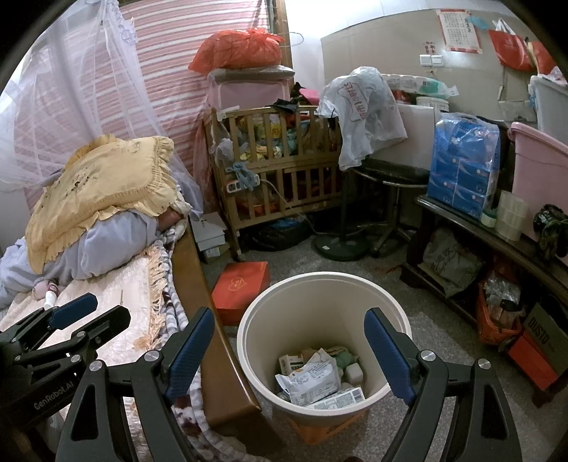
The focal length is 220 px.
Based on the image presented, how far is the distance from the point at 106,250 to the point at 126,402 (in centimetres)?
39.9

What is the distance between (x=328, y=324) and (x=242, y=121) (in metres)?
0.96

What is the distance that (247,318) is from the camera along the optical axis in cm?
33.2

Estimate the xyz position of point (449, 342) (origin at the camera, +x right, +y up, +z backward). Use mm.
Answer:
(650, -361, -638)

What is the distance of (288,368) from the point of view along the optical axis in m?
0.42

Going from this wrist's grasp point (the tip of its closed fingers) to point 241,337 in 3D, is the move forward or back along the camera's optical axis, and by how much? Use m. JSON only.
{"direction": "forward", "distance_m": 0.173}

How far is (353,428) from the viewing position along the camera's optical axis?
0.47 m

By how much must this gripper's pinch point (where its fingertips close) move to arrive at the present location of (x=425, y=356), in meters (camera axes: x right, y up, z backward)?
(0.055, -0.005, 0.061)

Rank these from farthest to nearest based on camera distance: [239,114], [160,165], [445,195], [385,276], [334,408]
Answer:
[385,276] > [239,114] > [445,195] > [160,165] > [334,408]

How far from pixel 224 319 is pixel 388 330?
85.7cm

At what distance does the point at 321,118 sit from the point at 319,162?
261 mm

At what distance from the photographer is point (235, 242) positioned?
3.933ft

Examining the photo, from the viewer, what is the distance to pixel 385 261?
3.730 feet

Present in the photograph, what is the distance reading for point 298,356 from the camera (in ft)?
1.47

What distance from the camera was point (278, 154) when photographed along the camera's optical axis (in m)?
1.06

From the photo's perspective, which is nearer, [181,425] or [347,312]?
[181,425]

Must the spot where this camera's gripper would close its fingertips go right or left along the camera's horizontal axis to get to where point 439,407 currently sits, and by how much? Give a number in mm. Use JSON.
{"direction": "right", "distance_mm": 48}

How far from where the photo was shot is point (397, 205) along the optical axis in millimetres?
1151

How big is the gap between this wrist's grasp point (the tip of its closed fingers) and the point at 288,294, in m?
0.28

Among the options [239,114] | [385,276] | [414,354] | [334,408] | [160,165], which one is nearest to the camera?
[414,354]

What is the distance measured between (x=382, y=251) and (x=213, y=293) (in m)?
0.96

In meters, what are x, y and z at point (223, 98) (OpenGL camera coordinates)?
(-0.364, 0.888, -1.008)

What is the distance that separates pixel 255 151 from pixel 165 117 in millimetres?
881

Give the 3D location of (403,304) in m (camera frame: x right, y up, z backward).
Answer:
(0.524, -0.234, -0.863)

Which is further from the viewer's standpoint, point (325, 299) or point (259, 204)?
point (259, 204)

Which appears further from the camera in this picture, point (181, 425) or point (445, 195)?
point (445, 195)

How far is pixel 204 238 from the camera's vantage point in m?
1.17
